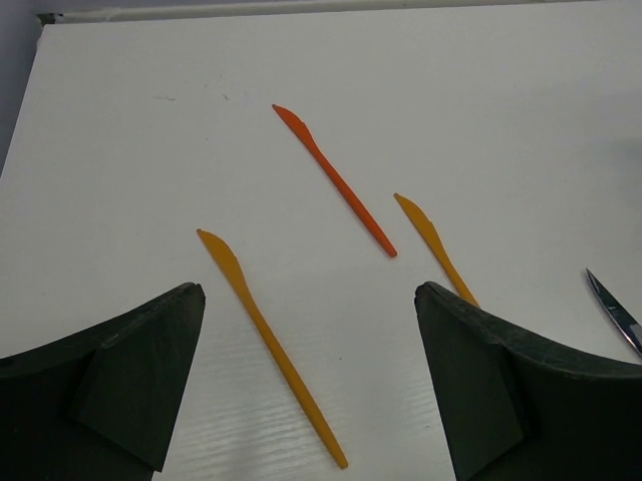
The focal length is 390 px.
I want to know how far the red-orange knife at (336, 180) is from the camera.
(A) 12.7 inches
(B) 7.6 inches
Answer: A
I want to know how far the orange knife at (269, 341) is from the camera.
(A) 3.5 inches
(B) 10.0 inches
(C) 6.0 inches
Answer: B
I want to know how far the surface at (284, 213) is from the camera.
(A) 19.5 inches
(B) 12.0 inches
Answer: B
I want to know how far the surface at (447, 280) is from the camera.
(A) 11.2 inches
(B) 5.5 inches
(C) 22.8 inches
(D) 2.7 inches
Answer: A
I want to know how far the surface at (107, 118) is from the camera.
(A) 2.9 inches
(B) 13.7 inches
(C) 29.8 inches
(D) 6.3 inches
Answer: B
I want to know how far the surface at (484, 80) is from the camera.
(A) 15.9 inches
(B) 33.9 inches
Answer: A
